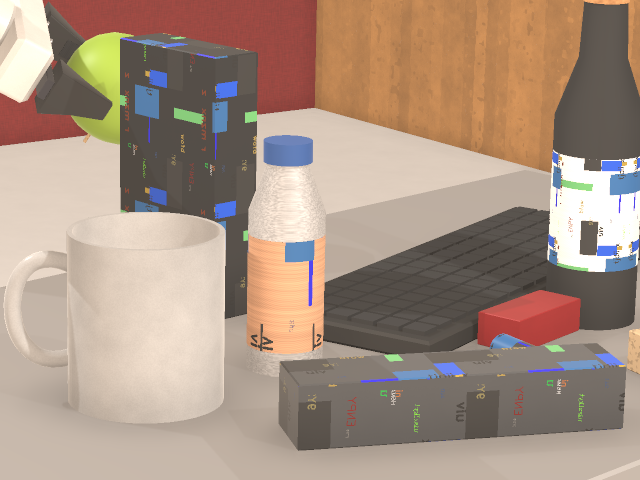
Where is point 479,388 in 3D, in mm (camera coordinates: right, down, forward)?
(89, 83, 1237)

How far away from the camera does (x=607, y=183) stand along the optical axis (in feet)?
4.700

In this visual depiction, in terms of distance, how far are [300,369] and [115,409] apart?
4.35 inches

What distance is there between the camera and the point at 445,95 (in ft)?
16.961

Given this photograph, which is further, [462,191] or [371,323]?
[462,191]

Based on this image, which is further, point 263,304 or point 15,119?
point 15,119

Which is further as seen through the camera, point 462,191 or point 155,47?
point 462,191

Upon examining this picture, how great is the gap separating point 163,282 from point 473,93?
389.1 cm

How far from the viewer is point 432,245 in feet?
5.240

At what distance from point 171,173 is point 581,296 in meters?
0.283

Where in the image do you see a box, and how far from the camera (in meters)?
(450, 395), 1.233 meters

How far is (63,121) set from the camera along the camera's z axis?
202.89 inches

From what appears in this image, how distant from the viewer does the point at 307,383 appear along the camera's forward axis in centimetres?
121.2

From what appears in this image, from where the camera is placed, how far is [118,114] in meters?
1.565

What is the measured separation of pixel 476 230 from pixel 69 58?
12.88 inches

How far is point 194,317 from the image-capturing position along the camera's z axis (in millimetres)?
1254

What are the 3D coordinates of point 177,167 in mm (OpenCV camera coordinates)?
(-94, -48, 1458)

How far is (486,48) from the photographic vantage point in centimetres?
503.0
